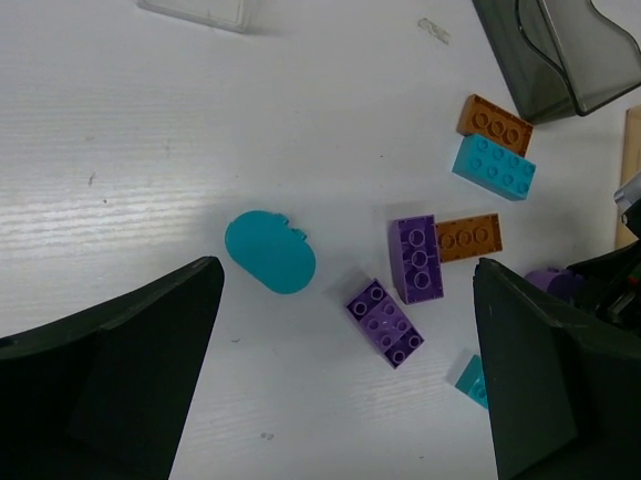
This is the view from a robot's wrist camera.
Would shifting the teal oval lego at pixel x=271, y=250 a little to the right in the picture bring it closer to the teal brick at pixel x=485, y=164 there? yes
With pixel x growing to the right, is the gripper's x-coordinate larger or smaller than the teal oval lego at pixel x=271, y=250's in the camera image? larger
